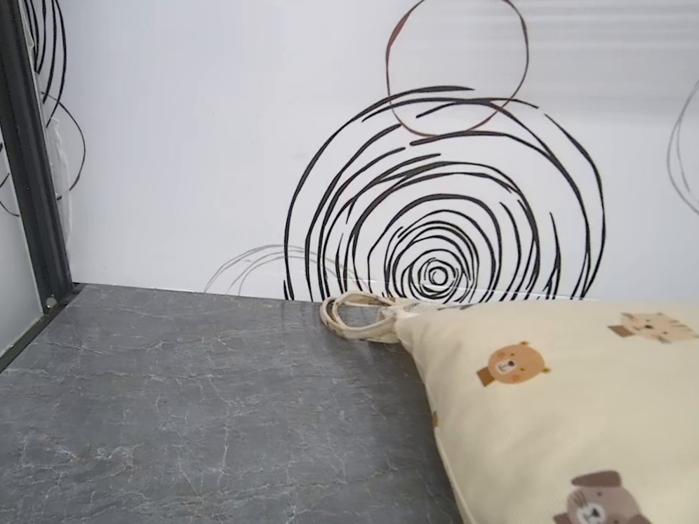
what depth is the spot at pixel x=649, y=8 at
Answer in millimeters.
Approx. 445 mm
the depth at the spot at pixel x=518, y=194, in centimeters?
Approx. 49.1 cm
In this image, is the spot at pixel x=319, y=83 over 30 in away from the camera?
No
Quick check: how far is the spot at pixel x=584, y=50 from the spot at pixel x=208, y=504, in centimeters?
Approx. 43.7 cm
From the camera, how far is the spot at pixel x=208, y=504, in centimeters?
Approx. 25.5 cm
